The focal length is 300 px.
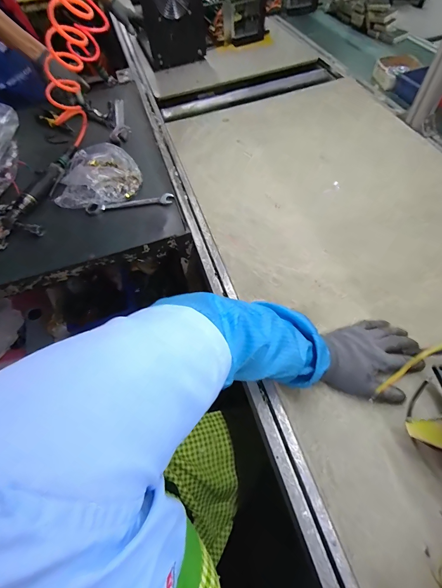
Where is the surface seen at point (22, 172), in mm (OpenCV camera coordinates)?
(-507, -311, 751)

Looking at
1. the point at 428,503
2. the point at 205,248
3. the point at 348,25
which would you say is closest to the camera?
the point at 428,503

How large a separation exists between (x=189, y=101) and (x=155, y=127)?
0.213 metres

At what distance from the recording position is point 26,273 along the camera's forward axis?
0.629 m

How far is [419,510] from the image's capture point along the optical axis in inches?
15.75

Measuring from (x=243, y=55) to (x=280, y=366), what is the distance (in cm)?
121.1

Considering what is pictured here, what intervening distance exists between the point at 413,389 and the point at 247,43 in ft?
4.283

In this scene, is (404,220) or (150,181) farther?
(150,181)

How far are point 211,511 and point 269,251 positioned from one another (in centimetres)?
50.4

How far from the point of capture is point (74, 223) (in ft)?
2.290

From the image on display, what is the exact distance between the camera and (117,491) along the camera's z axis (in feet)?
0.445

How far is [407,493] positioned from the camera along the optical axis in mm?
411

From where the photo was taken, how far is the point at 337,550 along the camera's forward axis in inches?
15.13

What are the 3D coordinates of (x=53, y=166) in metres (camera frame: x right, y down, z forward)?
(-0.431, -0.330, 0.761)

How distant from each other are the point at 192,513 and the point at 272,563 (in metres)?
0.221

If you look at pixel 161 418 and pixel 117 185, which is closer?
pixel 161 418

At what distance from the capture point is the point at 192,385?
0.220 meters

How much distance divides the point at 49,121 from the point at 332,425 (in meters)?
1.112

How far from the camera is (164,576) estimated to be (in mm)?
169

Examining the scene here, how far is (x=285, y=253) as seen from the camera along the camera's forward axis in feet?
2.023

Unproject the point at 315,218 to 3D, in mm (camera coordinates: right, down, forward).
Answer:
(206, -167, 661)

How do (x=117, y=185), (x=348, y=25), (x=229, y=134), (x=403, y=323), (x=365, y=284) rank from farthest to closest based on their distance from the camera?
1. (x=348, y=25)
2. (x=229, y=134)
3. (x=117, y=185)
4. (x=365, y=284)
5. (x=403, y=323)

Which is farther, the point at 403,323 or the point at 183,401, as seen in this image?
the point at 403,323
